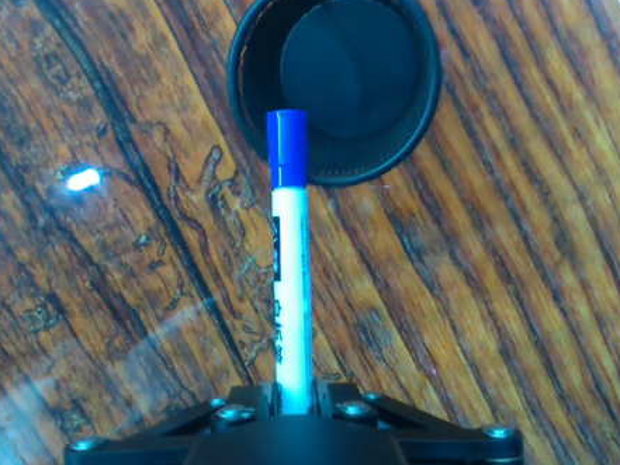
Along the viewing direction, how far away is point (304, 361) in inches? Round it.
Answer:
6
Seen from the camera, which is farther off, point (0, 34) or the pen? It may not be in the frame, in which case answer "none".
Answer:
point (0, 34)
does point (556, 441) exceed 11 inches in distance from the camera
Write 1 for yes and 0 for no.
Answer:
1
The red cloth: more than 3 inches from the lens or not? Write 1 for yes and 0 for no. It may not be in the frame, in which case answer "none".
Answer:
none
